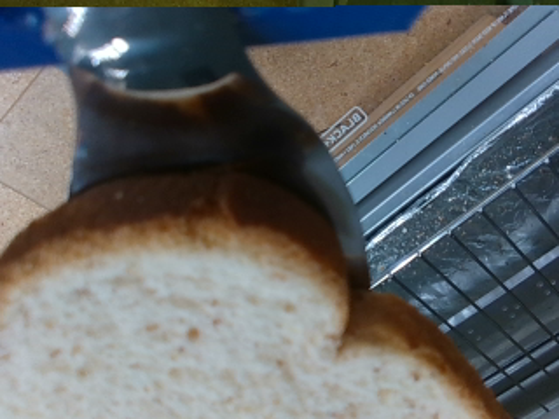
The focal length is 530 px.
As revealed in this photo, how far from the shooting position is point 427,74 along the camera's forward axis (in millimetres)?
345

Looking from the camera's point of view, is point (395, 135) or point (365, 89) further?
point (365, 89)

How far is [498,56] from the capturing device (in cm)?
27.9

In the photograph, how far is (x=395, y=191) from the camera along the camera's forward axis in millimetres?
305

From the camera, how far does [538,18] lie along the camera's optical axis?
0.891ft

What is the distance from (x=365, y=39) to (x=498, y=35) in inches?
3.41

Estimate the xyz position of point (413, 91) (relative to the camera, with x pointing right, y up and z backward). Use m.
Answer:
(0.068, 0.063, -0.292)

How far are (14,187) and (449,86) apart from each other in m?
0.290

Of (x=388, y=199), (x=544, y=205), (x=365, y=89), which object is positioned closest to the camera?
(x=388, y=199)

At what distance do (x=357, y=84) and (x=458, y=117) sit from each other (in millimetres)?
84

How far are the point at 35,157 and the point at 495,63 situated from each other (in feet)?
0.956

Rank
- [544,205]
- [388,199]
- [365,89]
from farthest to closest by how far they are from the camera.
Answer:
[365,89], [544,205], [388,199]

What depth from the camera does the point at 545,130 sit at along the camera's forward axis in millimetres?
304

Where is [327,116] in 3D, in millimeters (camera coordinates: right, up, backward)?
(27, 62, -364)

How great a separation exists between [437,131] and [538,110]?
5.1 centimetres

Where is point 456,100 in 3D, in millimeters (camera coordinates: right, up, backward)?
(91, 57, -289)

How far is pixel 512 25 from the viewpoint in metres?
0.274

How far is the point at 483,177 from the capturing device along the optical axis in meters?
0.317

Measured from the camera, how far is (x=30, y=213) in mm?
379

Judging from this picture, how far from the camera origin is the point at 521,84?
278mm

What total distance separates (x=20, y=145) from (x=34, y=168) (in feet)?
0.059

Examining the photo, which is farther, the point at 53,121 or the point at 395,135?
the point at 53,121
